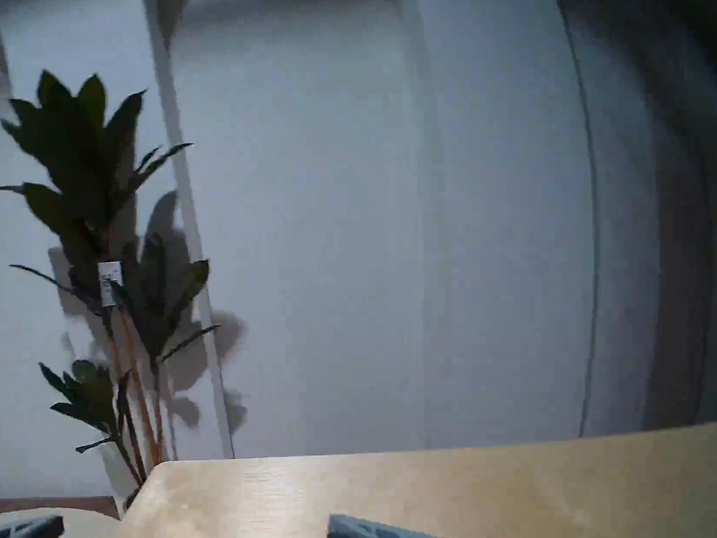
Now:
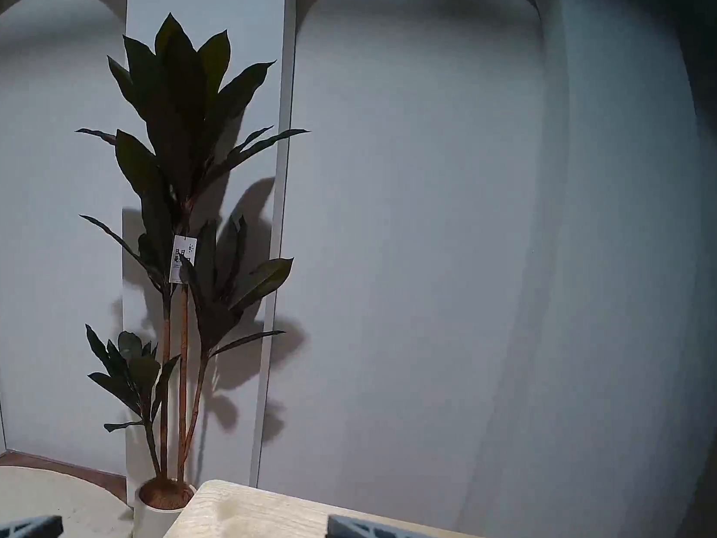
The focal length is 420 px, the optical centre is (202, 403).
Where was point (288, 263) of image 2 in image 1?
[205, 263]
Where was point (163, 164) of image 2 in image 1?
[72, 202]
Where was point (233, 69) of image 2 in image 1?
[112, 105]
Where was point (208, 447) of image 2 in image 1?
[179, 446]
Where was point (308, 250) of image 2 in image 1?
[226, 247]
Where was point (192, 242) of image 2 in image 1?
[116, 265]
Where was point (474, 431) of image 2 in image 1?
[417, 372]
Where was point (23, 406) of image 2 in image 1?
[1, 455]
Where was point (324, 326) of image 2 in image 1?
[258, 312]
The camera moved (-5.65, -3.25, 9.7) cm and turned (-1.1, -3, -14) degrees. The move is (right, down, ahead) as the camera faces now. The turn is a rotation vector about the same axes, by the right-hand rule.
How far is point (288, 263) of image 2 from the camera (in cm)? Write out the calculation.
Match in image 1: (205, 263)
Lens distortion: small
Corrected for the turn = (205, 263) rotated by (1.1, 3, 14) degrees = (262, 261)
Parallax in x = 262 - 288 = -26 px
Pixels from centre = 262 - 202 = 60 px
Depth = (focal length * move right - pixels from centre * move ahead) / parallax = (420 * (-5.65) - 60 * 9.7) / (-26) = (-2373 - 582) / (-26) = -2955 / (-26) = 113.7 cm
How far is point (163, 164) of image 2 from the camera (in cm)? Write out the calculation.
Match in image 1: (72, 202)
Lens distortion: too large to triangulate
Estimated depth ~ 100.1 cm
